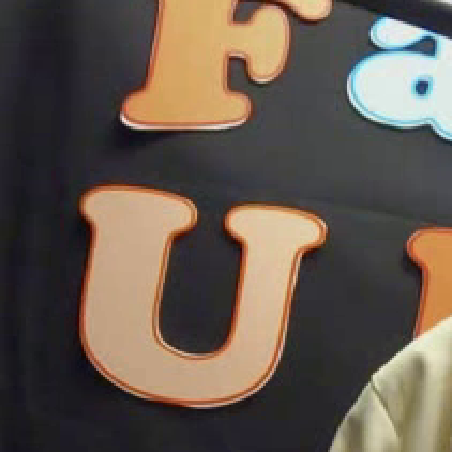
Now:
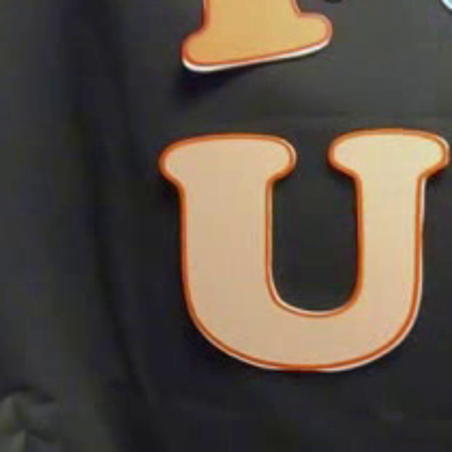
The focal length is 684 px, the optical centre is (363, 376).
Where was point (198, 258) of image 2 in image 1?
[96, 291]
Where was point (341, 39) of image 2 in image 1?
[257, 119]
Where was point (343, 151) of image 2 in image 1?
[238, 219]
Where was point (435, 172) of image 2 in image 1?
[311, 249]
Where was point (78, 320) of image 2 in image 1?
out of view
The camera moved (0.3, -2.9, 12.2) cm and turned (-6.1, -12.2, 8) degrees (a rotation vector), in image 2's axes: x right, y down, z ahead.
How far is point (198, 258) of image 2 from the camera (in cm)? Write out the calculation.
Match in image 1: (96, 291)
Lens distortion: too large to triangulate
Estimated depth ≈ 76.5 cm
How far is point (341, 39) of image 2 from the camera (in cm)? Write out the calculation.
Match in image 1: (257, 119)
Lens distortion: too large to triangulate
Estimated depth ≈ 70.0 cm
